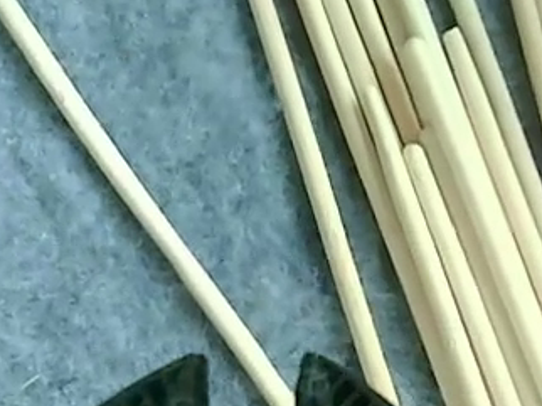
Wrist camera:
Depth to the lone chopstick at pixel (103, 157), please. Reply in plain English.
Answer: The range from the camera to the lone chopstick at pixel (103, 157) is 17.9 centimeters.
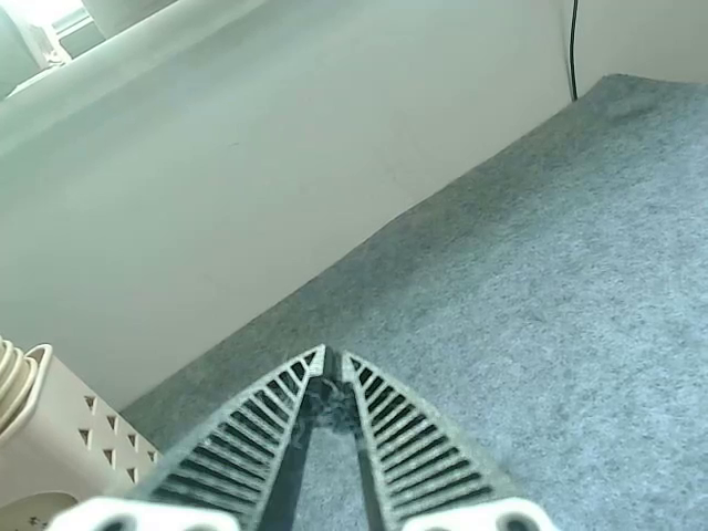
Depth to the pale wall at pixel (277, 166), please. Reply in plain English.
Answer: The range from the camera to the pale wall at pixel (277, 166) is 46.7 centimeters.
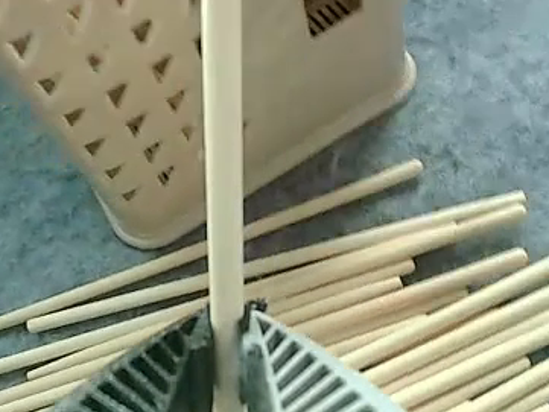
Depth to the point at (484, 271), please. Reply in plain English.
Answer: The range from the camera to the point at (484, 271) is 23.9 centimeters.
